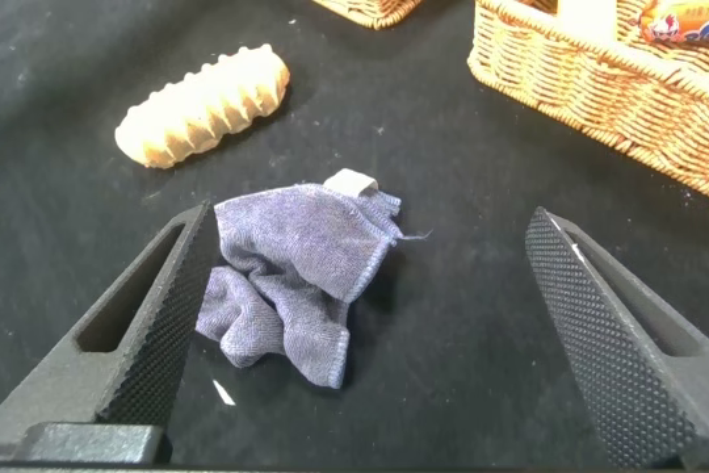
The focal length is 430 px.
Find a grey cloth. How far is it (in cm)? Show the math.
Pixel: (309, 237)
Endpoints: (287, 354), (315, 184)
Apparent span = √((315 - 287)² + (354 - 184)²) = 172 px
Actual span ≈ 9.7 cm
Depth = focal length · actual span / apparent span = 430 · 9.7 / 172 = 24.2 cm
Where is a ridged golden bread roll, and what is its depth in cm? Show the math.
Pixel: (204, 107)
Endpoints: (124, 151), (285, 65)
Apparent span = √((285 - 124)² + (151 - 65)²) = 183 px
Actual span ≈ 14.3 cm
Depth = focal length · actual span / apparent span = 430 · 14.3 / 183 = 33.6 cm
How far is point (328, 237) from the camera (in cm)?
23.2
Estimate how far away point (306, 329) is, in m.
0.236
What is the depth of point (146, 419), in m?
0.081
